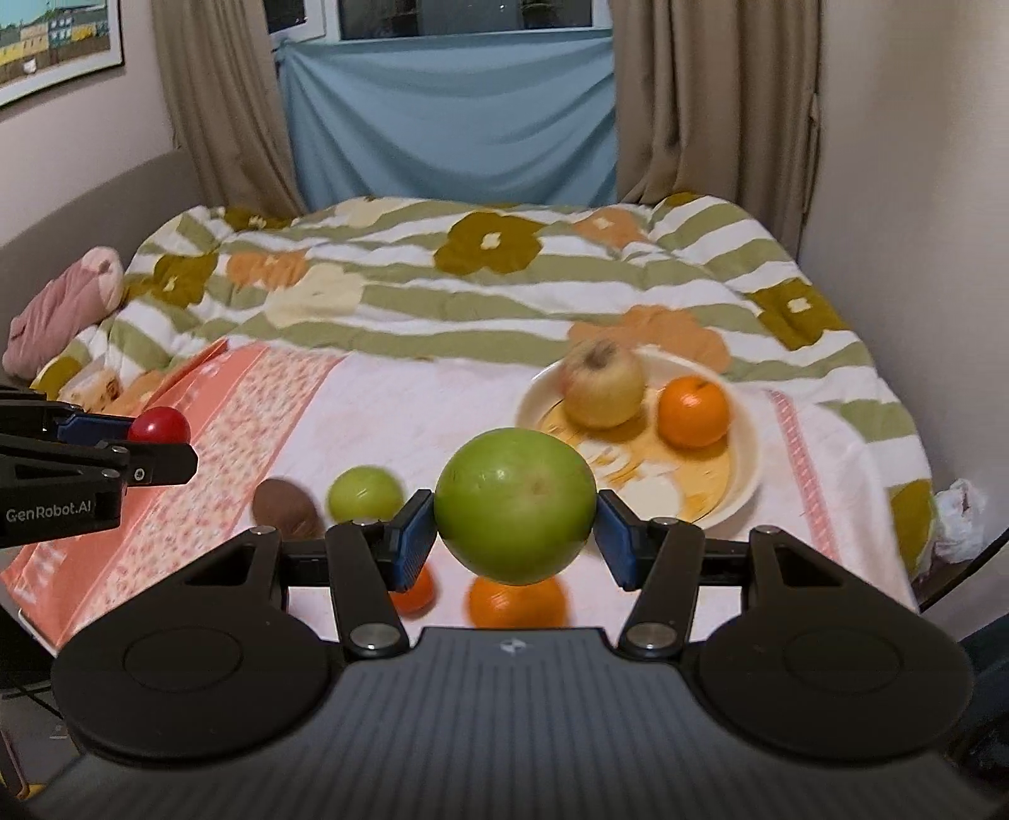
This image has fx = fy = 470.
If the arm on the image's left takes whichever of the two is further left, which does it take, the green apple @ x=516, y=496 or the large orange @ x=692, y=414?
the green apple
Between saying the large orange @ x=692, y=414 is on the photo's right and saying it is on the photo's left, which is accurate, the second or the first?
the first
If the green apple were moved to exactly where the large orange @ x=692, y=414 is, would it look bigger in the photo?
no
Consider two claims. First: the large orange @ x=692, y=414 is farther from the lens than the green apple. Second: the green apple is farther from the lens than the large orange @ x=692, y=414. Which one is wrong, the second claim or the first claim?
the second claim
